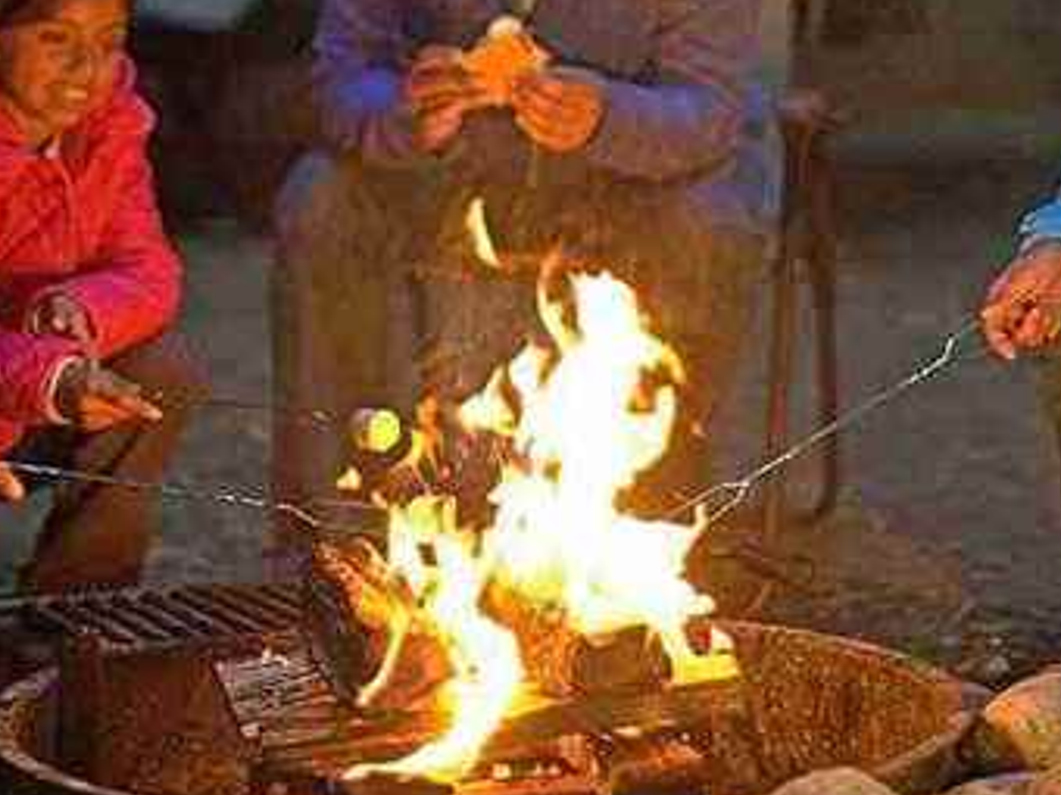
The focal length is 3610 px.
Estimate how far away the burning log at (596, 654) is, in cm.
332.4
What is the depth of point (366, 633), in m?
3.35
